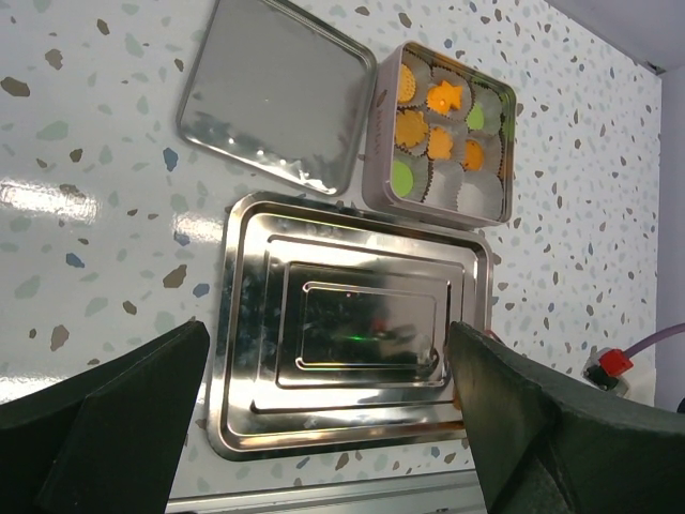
hey, is the gripper to the right of the lid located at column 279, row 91 right now? Return JSON.
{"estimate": true}
Would a straight-line move of 700 mm from the gripper's fingertips be enough to reach the tray located at column 340, row 300? Return JSON.
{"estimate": true}
Which direction on screen, down or up, brings the tray located at column 340, row 300 to the lid? Return JSON.
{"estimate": "up"}
